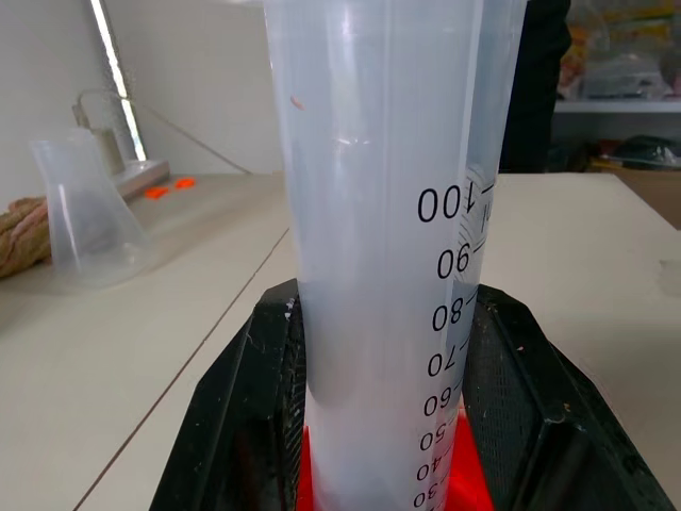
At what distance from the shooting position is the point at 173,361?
28.7 cm

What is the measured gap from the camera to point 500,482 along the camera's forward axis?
0.231 ft

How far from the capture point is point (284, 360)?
68 millimetres

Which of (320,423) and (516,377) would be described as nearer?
(516,377)

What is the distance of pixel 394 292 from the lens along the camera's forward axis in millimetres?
71

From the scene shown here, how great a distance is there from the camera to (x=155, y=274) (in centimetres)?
40.1

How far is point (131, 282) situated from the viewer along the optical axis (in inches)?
15.31

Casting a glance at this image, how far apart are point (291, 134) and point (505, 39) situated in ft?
0.118

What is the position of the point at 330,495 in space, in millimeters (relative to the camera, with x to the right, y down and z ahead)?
(-2, 58, 101)

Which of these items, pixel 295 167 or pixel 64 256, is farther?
pixel 64 256

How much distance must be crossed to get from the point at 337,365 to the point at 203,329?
0.259 meters

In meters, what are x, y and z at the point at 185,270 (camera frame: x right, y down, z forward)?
(-0.146, 0.013, 0.403)

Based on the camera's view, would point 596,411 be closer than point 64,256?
Yes

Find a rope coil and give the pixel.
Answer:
(20, 235)

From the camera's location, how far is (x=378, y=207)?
0.215 feet

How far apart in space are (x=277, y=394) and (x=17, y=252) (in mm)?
448

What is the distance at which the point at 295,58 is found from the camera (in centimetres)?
6.3
